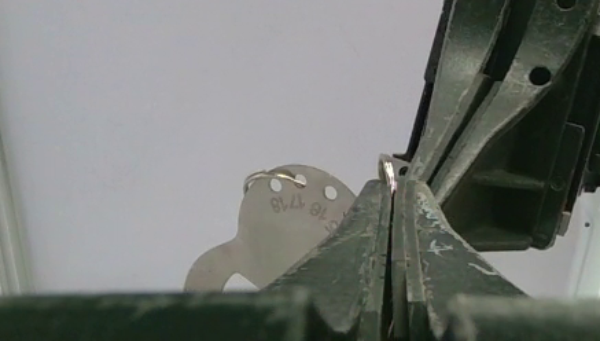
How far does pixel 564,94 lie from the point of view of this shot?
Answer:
That's 20.2 centimeters.
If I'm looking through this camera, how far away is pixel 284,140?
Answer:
Somewhere near 82.2 centimeters.
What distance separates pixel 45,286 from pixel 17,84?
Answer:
~31.4 centimeters
